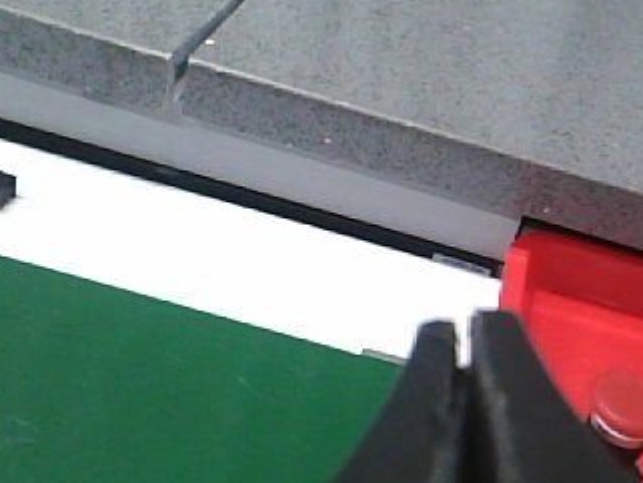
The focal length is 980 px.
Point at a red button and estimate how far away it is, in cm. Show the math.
Pixel: (629, 405)
Edge pixels: (630, 373), (630, 439)
Apparent size = 439 - 373 = 66 px
Physical size ≈ 3.1 cm
Depth = focal length · physical size / apparent size = 980 · 3.1 / 66 = 46.0 cm
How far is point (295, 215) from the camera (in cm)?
63.1
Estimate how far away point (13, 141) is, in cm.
64.2
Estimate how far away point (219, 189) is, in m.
0.63
